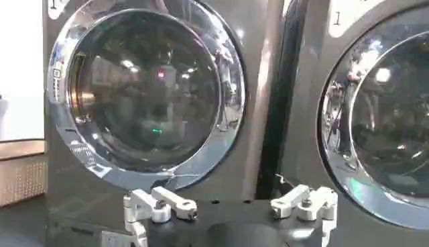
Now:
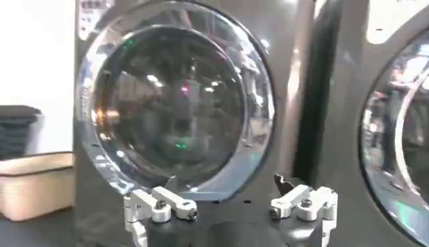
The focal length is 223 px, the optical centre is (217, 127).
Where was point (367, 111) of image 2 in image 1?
[326, 98]
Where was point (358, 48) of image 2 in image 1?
[320, 42]
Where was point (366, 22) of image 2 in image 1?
[327, 19]
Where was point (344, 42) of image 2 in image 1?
[308, 36]
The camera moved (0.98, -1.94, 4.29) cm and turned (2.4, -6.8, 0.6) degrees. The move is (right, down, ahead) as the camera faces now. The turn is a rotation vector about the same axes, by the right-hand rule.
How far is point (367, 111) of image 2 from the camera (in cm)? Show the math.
Match in image 1: (326, 98)
Lens distortion: small
Without the rotation = (326, 98) rotated by (-2.4, 6.8, -0.6) degrees = (360, 104)
Shift in x = 360 - 367 = -7 px, too small to triangulate
Depth by eye ≈ 46.1 cm
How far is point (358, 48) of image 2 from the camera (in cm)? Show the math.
Match in image 1: (320, 42)
Lens distortion: small
Without the rotation = (320, 42) rotated by (-2.4, 6.8, -0.6) degrees = (351, 46)
Shift in x = 351 - 358 = -7 px, too small to triangulate
Depth by eye ≈ 45.8 cm
